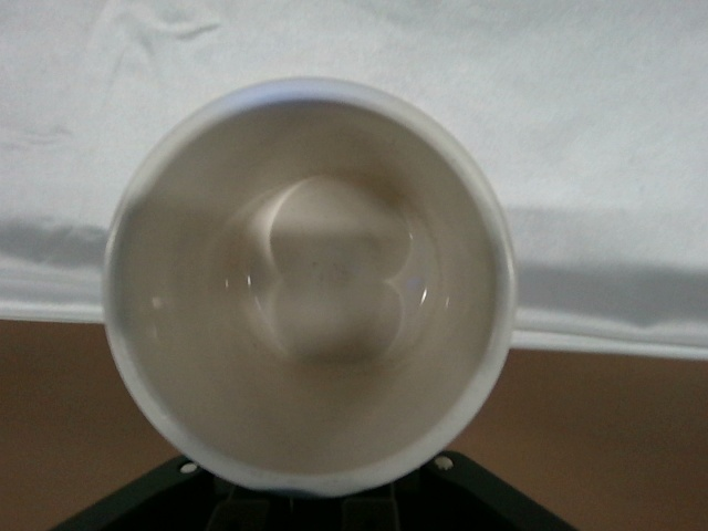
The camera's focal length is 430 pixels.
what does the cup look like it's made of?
it looks like glazed ceramic.
depth of point (665, 507)
24.7 cm.
Taking 9 cm as the threshold, is the mug at (309, 281) beyond it from the camera? (Y/N)
Y.
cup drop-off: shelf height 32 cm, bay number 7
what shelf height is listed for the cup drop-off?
the listed shelf height is 32 cm.
Give me the depth of point (278, 436).
11.3 cm.
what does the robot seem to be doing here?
it seems to be holding or picking up a round, empty cup.
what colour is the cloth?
white
